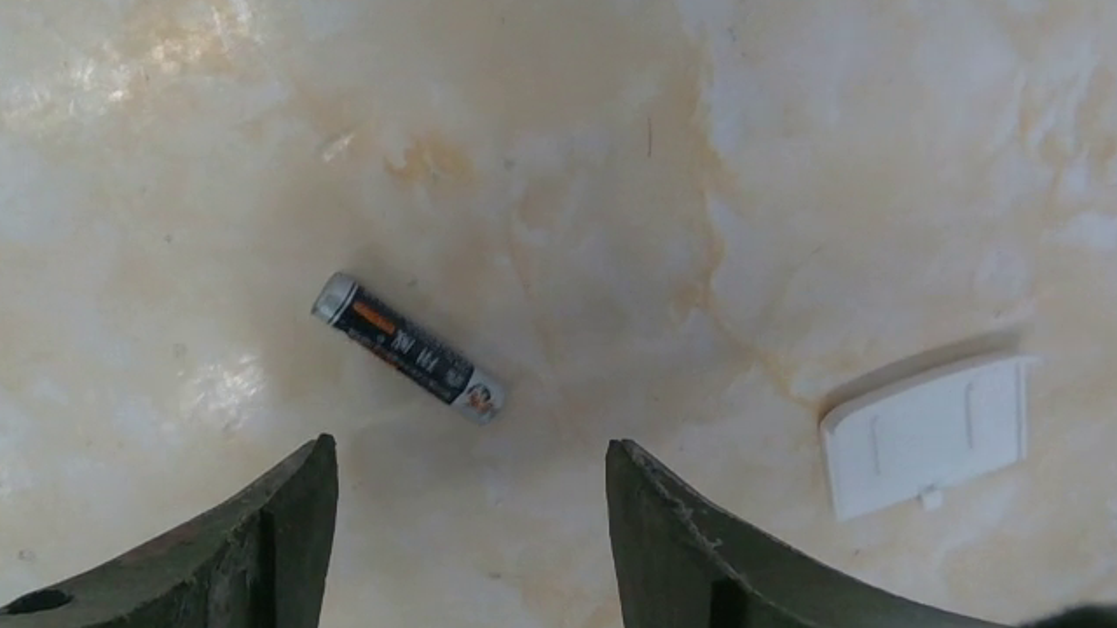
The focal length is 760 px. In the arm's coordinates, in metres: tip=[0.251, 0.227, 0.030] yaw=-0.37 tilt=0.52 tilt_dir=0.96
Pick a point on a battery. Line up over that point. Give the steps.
Battery: pixel (349, 307)
Going straight down, the gripper lands at: (461, 421)
Offset right in the picture ≈ -0.022 m
Offset up in the picture ≈ 0.029 m
Picture right, in the arm's axes = (cos(yaw), sin(yaw)) = (cos(-0.37), sin(-0.37)) = (0.932, -0.362)
Picture up, in the arm's axes = (-sin(yaw), cos(yaw)) = (0.362, 0.932)
Move = offset right × picture right + offset up × picture up = -0.022 × (0.932, -0.362) + 0.029 × (0.362, 0.932) = (-0.010, 0.035) m
New position = tip + move = (0.251, 0.227) + (-0.010, 0.035) = (0.241, 0.262) m
Length of the move = √((-0.010)² + 0.035²) = 0.036 m
Lined up before moving (within 0.02 m)? 0.036 ≥ 0.02, so no
